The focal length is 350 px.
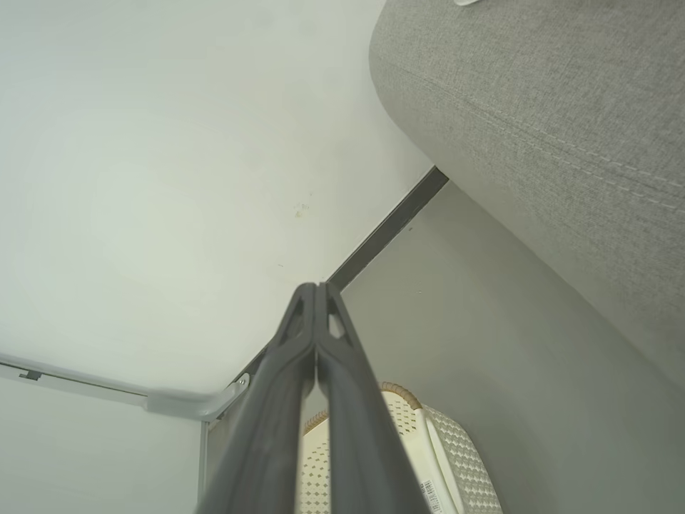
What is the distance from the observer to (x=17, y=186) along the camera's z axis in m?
0.521

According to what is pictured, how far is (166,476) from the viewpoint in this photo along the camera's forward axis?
75.6 cm

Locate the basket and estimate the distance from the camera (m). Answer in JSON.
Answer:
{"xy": [444, 443], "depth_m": 0.380}

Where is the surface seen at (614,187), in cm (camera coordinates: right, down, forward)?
(12.4, -3.2, 16.5)

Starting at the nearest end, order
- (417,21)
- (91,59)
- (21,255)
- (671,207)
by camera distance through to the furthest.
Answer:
1. (671,207)
2. (417,21)
3. (91,59)
4. (21,255)

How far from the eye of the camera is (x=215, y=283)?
2.367ft

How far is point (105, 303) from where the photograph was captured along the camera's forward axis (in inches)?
27.06

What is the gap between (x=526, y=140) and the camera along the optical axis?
211 mm

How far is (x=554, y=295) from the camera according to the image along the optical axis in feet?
1.534

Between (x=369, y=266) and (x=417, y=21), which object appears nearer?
(x=417, y=21)

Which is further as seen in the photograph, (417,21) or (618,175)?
(417,21)

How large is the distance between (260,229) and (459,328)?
39.6 cm

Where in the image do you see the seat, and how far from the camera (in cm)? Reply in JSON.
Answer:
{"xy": [587, 143], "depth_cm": 17.5}

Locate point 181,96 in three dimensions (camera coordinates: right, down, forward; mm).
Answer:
(-229, -229, 509)

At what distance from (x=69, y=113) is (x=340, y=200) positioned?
16.97 inches

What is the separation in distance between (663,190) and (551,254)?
11.5 cm

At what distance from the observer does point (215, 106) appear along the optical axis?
527mm

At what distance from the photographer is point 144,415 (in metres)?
0.822

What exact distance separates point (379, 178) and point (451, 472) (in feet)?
1.594
